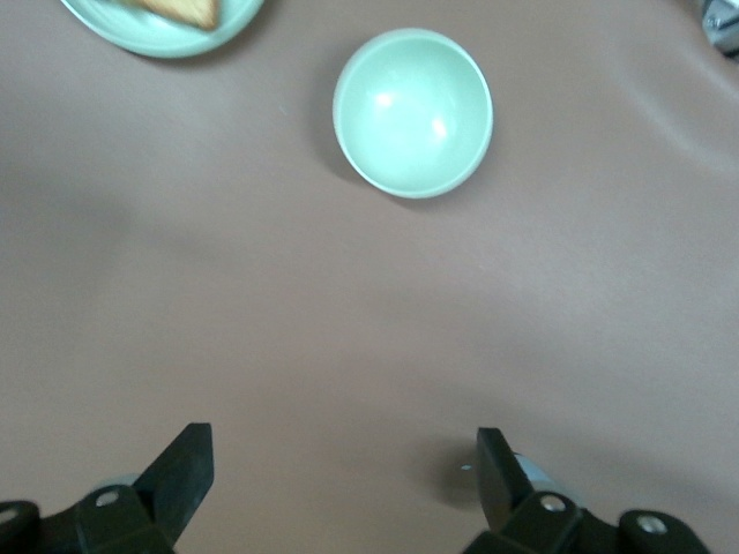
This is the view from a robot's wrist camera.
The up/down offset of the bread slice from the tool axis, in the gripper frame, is 10.5 inches up.
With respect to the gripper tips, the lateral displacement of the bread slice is 5.2 inches to the left.
